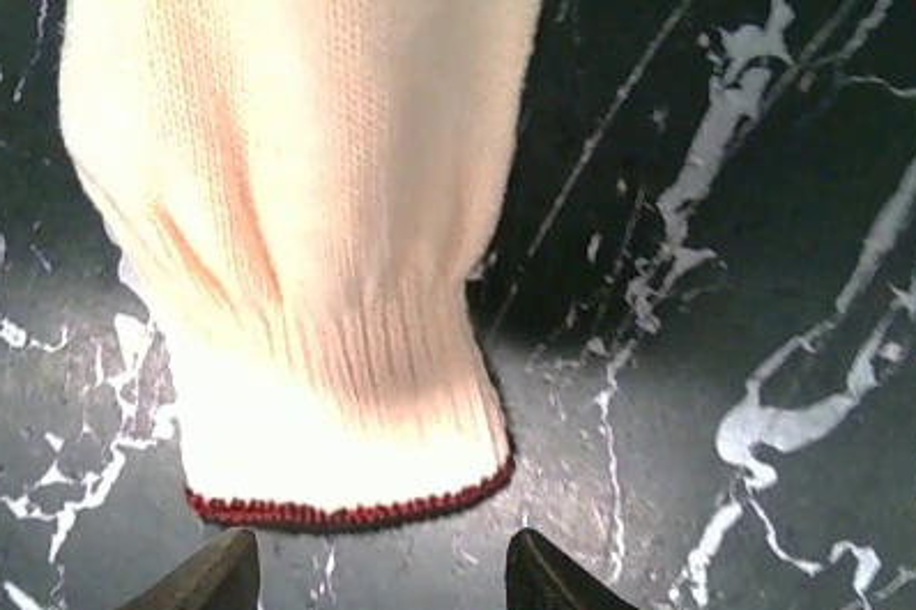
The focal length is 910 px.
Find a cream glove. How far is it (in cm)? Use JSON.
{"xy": [304, 171], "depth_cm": 15.1}
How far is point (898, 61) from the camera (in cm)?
15.1
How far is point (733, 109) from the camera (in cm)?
15.8
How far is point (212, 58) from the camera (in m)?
0.146
